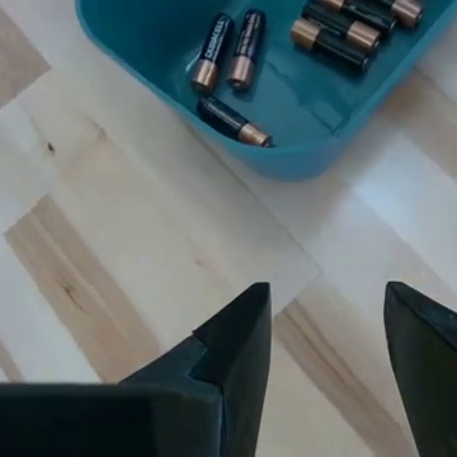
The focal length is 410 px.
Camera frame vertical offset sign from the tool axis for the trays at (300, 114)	up
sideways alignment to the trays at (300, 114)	3mm to the left
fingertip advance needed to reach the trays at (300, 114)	156mm
